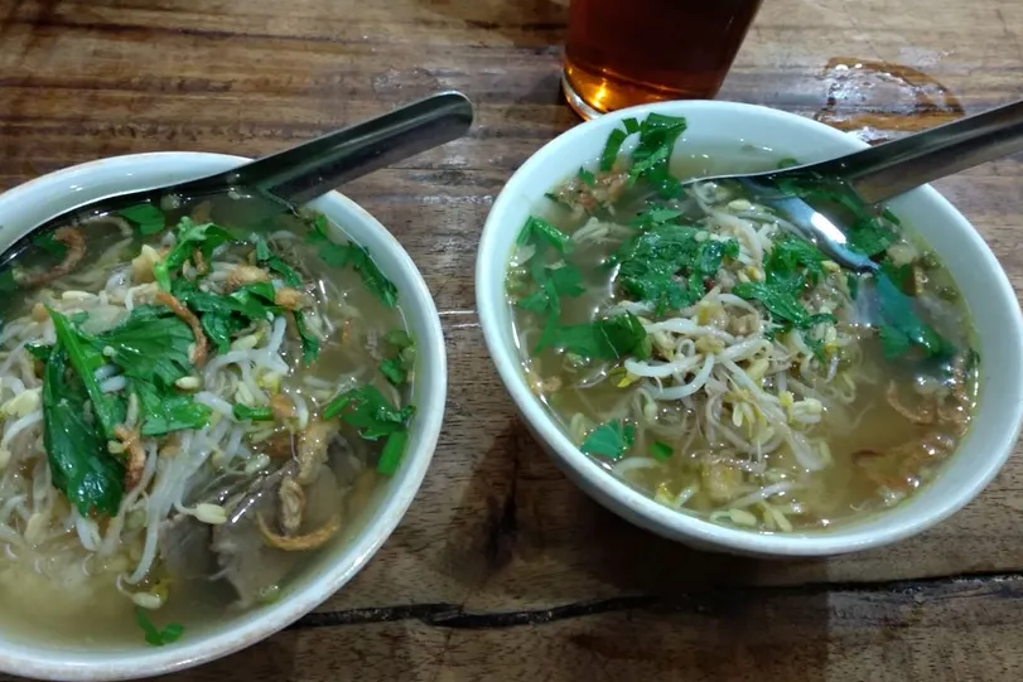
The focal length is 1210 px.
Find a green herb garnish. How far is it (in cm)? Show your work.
Position in the image: (77, 443)
Opposite edges: (51, 353), (101, 513)
Apparent span = sqrt((101 - 51)^2 + (513 - 353)^2) = 168 px
True span: about 3.4 cm
Distance from the camera = focal length * true span / apparent span = 1210 * 3.4 / 168 = 24.5 cm
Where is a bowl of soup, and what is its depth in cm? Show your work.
Position in the image: (746, 335)
Opposite edges: (485, 230), (1011, 449)
Apparent span = sqrt((1011 - 485)^2 + (449 - 230)^2) = 570 px
True span: about 13.1 cm
Distance from the camera = focal length * true span / apparent span = 1210 * 13.1 / 570 = 27.8 cm
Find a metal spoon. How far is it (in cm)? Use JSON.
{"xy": [281, 170], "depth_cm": 27.8}
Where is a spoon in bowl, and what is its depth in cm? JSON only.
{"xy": [239, 192], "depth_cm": 28.3}
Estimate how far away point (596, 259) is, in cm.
29.6
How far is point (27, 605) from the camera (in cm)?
24.0
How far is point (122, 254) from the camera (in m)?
0.282
